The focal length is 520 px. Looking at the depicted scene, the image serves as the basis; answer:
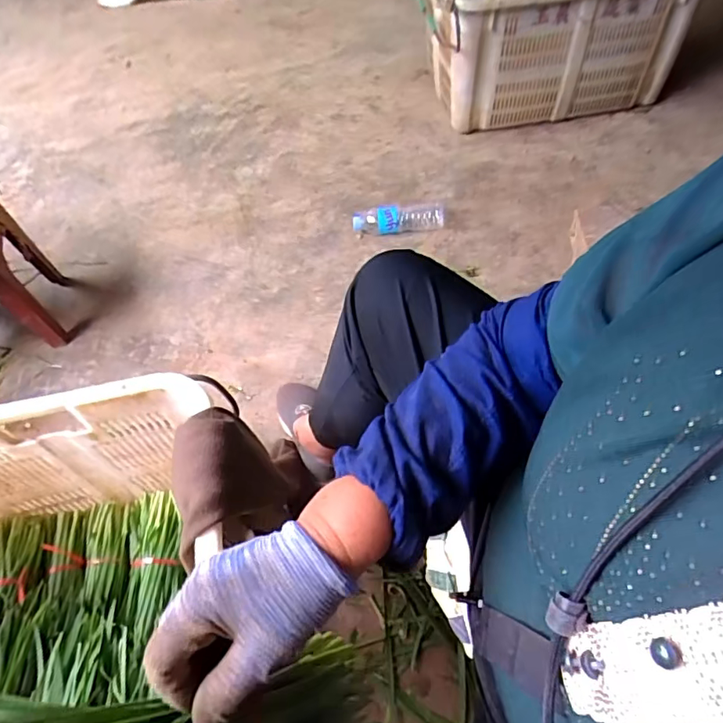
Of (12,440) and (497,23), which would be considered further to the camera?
(497,23)

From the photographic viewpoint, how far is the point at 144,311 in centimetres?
120.7

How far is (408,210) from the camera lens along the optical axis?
4.179ft

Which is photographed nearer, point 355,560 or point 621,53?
point 355,560

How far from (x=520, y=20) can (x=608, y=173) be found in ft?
1.474

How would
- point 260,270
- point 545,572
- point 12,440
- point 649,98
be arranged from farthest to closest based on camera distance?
1. point 649,98
2. point 260,270
3. point 12,440
4. point 545,572

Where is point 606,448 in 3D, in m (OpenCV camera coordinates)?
(0.120, 0.043, 0.254)

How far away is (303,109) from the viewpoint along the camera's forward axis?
67.28 inches

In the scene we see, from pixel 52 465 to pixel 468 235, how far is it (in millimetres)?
1008

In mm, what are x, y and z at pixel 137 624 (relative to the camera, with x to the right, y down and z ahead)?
(-316, 370, 727)

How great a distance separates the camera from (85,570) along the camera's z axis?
0.785 m

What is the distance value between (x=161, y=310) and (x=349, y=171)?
66.4 centimetres

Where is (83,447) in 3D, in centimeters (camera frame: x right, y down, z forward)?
(-38.8, 12.0, 71.9)

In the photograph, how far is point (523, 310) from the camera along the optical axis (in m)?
0.389

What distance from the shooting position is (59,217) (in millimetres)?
1437

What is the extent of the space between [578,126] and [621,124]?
12.1cm

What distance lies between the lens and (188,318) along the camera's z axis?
118.9cm

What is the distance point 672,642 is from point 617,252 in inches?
7.55

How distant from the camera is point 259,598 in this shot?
0.986 ft

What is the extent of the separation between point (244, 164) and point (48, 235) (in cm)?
57.5

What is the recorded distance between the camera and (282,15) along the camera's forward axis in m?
2.169

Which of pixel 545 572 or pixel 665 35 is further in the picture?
pixel 665 35

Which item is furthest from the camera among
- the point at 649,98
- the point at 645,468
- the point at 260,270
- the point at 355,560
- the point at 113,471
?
the point at 649,98
